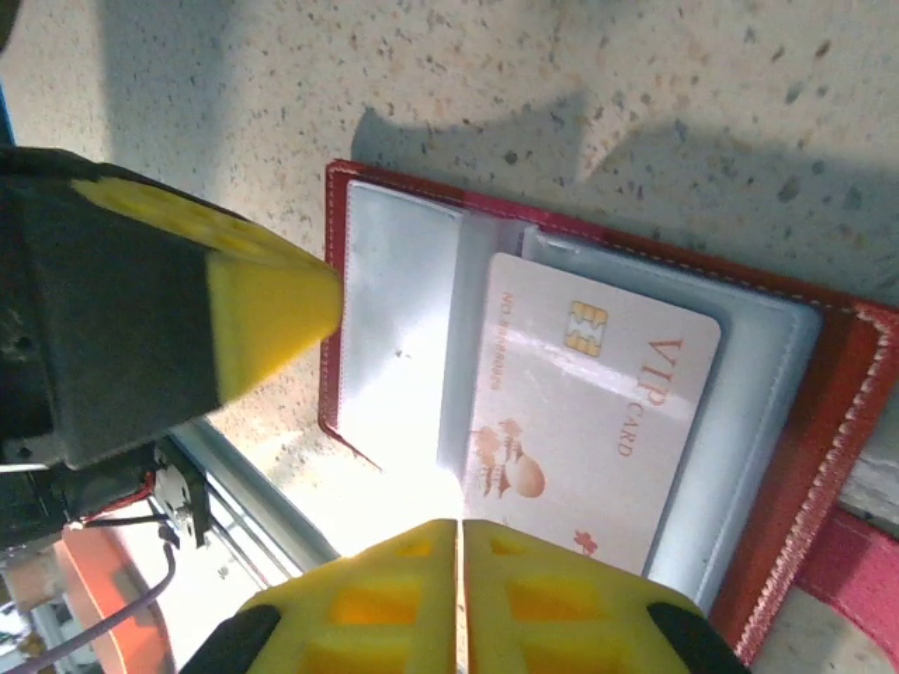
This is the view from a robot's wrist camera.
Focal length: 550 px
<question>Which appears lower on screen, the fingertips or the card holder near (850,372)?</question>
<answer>The fingertips are lower in the photo.</answer>
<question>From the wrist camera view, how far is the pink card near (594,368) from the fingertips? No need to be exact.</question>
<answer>Something like 5 centimetres.</answer>
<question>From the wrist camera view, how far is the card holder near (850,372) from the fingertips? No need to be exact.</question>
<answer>Something like 7 centimetres.</answer>
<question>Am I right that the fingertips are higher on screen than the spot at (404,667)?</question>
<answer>Yes.</answer>
